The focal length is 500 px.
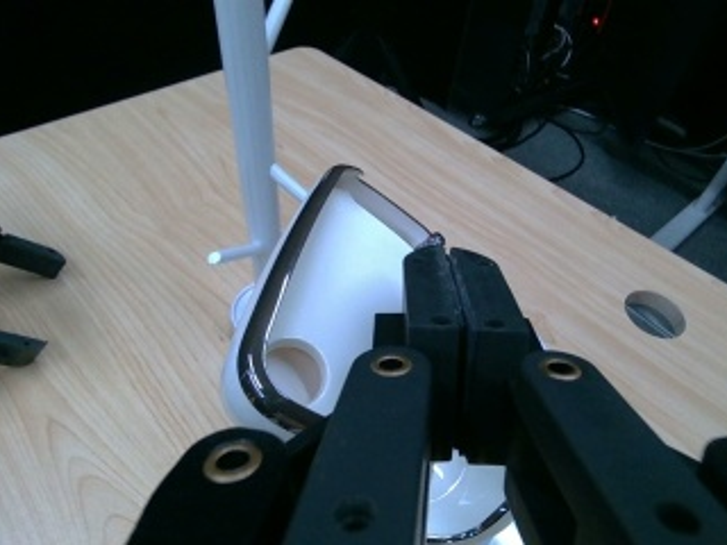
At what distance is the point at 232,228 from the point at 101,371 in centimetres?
15.1

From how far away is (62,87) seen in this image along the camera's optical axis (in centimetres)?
76.4

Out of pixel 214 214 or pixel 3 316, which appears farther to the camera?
pixel 214 214

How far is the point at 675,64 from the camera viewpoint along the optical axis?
4.144 ft

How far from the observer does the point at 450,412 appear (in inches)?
3.16

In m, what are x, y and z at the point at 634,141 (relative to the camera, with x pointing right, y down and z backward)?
(0.843, -0.405, -1.457)

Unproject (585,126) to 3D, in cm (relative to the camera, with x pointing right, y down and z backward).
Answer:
(83.9, -55.5, -179.7)

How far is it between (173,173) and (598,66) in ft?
5.590

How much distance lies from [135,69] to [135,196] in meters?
0.478

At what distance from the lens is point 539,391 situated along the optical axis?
0.066m

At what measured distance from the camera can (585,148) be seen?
1.700 metres

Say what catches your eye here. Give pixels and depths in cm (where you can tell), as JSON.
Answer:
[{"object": "mug", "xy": [319, 303]}, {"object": "white stand", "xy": [246, 126], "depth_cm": 24.2}]

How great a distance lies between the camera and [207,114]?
543 mm

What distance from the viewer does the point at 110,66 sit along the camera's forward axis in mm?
792

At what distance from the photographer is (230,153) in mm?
498

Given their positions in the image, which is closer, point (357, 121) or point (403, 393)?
point (403, 393)

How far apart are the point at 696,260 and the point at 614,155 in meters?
0.493

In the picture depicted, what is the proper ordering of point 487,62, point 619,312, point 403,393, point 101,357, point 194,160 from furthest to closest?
point 487,62 > point 194,160 > point 619,312 > point 101,357 > point 403,393
